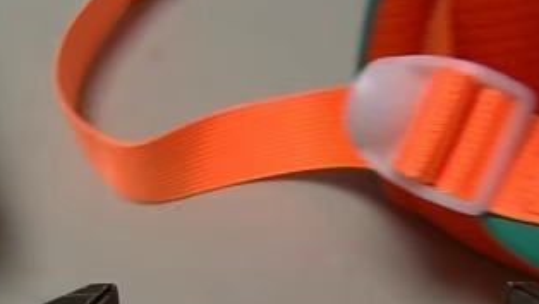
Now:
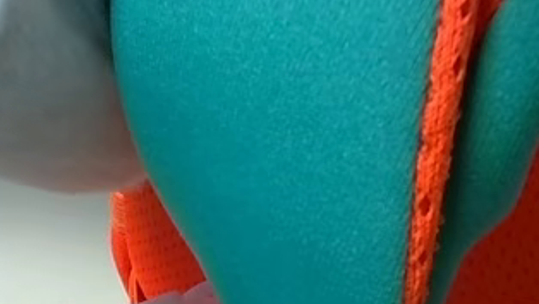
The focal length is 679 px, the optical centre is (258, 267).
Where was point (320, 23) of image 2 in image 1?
out of view
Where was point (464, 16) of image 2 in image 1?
out of view
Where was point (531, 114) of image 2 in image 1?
out of view
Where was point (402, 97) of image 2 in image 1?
out of view
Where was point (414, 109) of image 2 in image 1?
out of view
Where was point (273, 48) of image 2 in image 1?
out of view
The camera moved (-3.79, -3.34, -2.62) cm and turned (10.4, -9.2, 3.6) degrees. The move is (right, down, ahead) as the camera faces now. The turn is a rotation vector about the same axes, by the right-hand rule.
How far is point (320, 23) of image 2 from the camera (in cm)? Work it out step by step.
In image 1: out of view, so can't triangulate
Depth ≈ 6.4 cm
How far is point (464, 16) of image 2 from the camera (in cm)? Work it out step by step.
In image 1: out of view, so can't triangulate
Depth ≈ 6.0 cm
